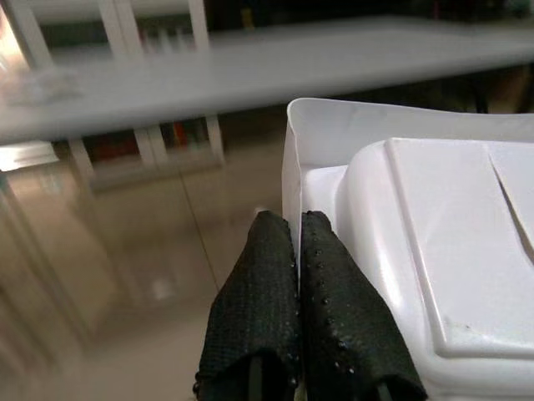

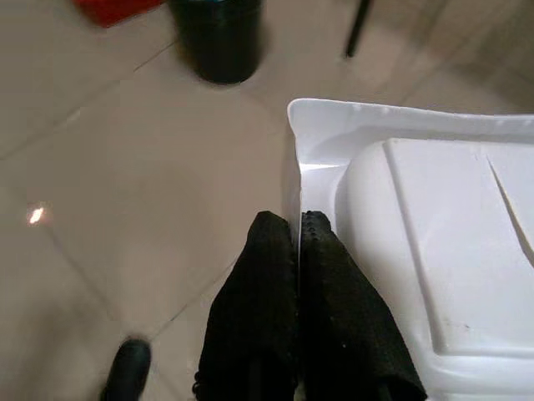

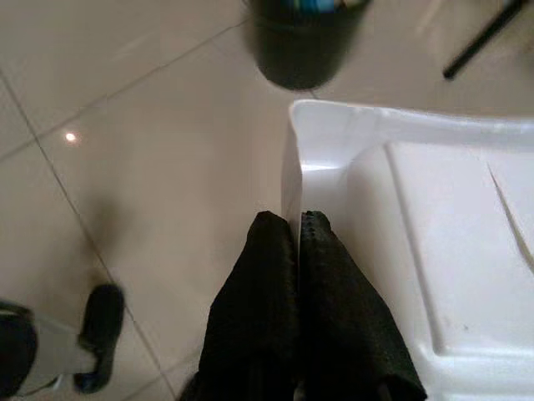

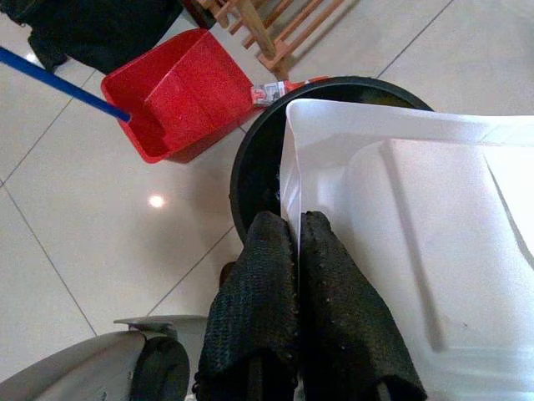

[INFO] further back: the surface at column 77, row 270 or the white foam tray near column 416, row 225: The surface at column 77, row 270.
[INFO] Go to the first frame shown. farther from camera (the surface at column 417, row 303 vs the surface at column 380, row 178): The surface at column 380, row 178.
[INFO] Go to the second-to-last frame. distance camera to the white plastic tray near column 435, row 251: 9 cm.
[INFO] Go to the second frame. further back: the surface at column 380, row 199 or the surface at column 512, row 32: The surface at column 512, row 32.
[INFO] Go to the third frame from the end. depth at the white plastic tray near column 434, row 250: 9 cm.
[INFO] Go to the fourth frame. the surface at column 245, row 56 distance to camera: 71 cm.
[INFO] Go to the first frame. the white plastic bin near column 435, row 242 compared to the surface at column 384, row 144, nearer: The white plastic bin near column 435, row 242.
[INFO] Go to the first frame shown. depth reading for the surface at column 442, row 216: 10 cm.
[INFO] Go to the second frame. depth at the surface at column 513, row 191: 10 cm.
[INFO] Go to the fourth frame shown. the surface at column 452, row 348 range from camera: 8 cm.
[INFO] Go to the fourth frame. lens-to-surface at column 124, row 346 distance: 31 cm.
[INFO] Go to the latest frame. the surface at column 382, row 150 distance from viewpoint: 12 cm.
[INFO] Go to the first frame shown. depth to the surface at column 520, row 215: 10 cm.
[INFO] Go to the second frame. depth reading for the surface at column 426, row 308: 9 cm.
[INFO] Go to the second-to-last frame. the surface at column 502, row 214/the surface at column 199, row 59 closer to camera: The surface at column 502, row 214.
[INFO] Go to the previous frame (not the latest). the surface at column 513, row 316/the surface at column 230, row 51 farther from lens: The surface at column 230, row 51.
